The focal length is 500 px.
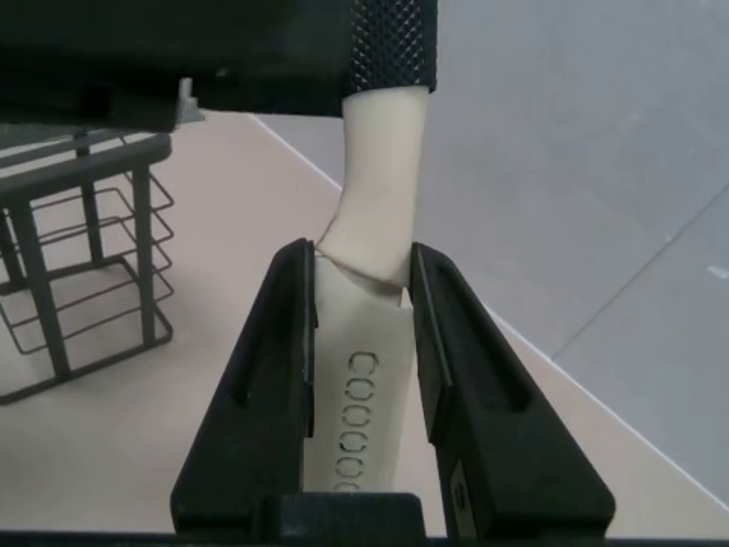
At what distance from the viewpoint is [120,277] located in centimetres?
47.4

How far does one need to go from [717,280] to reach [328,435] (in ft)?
1.580

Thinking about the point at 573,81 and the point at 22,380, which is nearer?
the point at 22,380

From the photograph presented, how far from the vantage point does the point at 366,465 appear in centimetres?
11.9

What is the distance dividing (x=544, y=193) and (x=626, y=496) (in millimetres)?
316

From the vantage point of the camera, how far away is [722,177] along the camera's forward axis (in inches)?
17.37

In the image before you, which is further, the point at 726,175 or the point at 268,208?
the point at 268,208

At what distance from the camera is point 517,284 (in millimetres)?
593

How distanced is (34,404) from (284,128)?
524 mm

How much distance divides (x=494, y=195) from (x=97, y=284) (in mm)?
429

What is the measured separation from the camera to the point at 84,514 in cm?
31.6

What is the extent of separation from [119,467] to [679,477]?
0.550 metres

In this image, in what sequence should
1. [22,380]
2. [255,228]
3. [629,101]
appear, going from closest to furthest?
[22,380]
[629,101]
[255,228]

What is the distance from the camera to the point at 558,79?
0.494m

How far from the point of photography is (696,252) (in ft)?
1.544

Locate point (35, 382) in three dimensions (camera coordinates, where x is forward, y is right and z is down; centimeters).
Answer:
(36.5, -25.7, 8.5)

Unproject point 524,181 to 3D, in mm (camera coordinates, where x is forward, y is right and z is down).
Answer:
(546, 170, -99)

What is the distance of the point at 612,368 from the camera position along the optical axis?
0.555 meters

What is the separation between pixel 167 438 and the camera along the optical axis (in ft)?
1.241

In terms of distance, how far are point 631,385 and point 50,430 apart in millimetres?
551

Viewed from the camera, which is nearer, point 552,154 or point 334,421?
point 334,421

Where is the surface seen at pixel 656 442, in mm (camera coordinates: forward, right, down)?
(553, 310, 181)

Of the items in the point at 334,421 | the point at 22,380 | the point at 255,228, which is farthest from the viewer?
the point at 255,228
